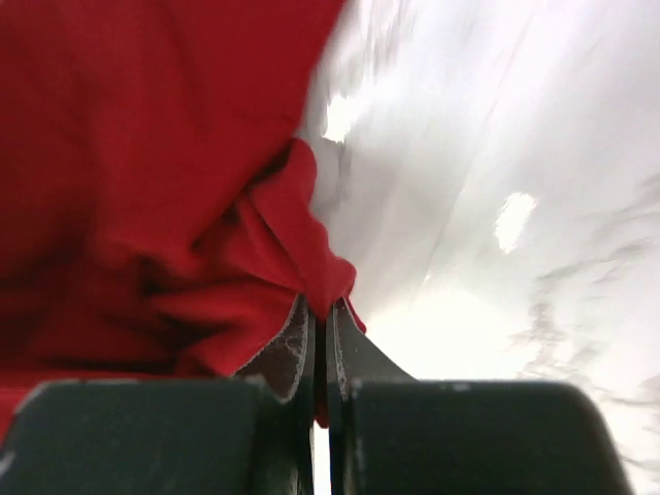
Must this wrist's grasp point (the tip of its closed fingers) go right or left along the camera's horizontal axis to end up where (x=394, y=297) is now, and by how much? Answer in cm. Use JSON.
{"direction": "right", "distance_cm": 4.0}

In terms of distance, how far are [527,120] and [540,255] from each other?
66mm

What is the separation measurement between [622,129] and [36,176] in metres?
0.29

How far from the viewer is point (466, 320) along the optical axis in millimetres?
222

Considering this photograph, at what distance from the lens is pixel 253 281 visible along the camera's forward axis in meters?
0.21

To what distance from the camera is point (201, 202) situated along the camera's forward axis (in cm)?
21.9

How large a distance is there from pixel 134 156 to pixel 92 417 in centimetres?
21.4

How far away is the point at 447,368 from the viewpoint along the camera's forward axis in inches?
9.21

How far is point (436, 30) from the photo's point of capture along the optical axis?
0.616 ft

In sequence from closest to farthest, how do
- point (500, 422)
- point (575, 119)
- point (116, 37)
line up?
1. point (500, 422)
2. point (575, 119)
3. point (116, 37)

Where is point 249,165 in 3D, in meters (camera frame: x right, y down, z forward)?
(-0.042, -0.045, 0.216)

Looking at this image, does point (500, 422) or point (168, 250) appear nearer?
point (500, 422)

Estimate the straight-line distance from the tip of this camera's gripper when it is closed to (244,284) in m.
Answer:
0.08

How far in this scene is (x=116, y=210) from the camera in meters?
0.22

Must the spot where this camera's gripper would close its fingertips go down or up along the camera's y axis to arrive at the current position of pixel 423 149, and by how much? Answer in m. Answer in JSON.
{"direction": "up", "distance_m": 0.071}

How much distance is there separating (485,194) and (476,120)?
0.04m

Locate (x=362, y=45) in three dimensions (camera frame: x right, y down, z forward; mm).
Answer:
(17, -101, 199)

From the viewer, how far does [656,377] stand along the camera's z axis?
201mm

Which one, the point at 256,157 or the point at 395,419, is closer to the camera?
the point at 395,419

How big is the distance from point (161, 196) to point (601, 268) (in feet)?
0.75

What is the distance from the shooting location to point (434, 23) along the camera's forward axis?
0.19 metres

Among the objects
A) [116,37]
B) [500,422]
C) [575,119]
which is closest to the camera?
[500,422]

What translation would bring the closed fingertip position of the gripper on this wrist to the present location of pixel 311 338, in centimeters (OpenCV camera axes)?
(-0.2, 0.2, -4.7)

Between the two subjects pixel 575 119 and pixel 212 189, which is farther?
pixel 212 189

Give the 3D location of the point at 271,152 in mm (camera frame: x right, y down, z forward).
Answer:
(-30, -52, 217)

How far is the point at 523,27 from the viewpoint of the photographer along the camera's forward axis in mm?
177

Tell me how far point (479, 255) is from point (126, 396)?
20.2 centimetres
